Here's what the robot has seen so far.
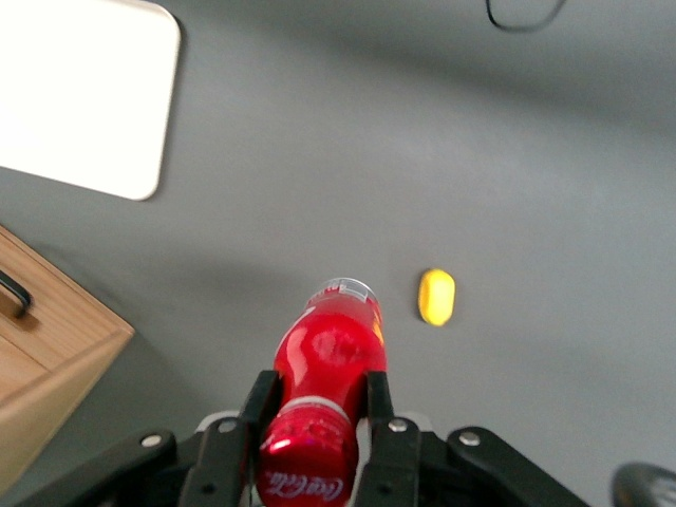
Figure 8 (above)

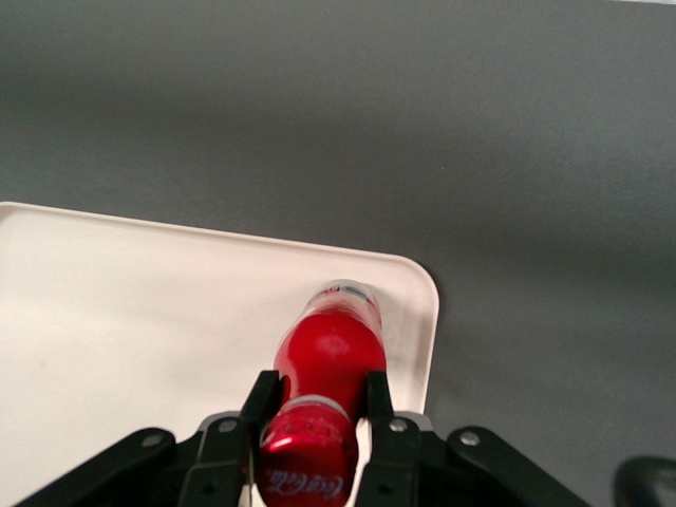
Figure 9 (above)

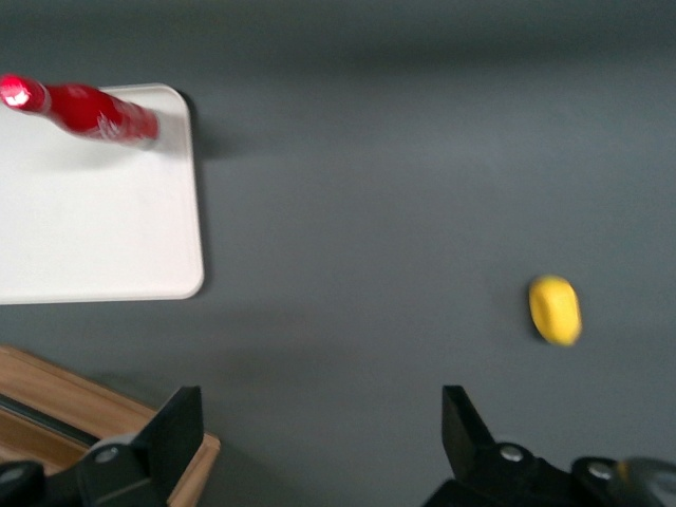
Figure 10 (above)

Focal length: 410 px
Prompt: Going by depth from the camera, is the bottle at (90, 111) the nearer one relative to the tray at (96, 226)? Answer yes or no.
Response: Yes

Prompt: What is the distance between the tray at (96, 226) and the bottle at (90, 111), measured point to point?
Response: 18.8 centimetres

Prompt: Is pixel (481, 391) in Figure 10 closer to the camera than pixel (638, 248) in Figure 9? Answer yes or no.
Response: No

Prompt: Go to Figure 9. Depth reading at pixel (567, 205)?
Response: 28.6 centimetres

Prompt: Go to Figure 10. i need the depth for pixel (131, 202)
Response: 51.2 centimetres

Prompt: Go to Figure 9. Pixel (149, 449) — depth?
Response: 9.9 centimetres

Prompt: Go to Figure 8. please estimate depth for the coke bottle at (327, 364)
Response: 14.1 centimetres

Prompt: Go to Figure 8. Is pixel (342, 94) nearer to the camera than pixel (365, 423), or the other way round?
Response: Pixel (365, 423)

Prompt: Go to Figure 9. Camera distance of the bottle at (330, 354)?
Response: 15.1 centimetres

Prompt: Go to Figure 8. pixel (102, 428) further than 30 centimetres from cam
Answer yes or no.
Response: Yes

